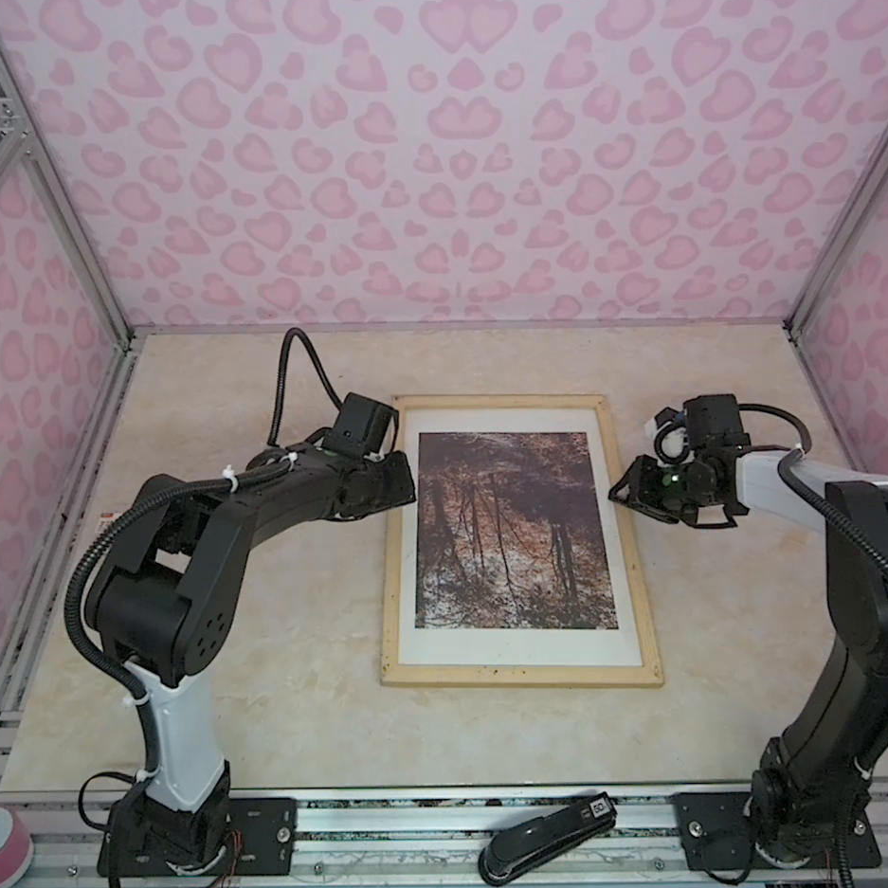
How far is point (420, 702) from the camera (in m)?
0.84
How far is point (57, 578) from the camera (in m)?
0.96
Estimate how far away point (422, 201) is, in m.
1.08
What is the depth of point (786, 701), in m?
0.84
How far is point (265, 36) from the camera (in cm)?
89.9
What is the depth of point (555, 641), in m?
0.87
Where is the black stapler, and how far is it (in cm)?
(522, 844), 69.5 cm
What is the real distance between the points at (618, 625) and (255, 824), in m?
0.47
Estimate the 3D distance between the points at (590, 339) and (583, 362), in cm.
5.1
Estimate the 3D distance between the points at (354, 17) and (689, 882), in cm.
104.1
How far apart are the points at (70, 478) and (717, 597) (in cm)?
95.5
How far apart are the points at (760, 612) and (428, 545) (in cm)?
43.6
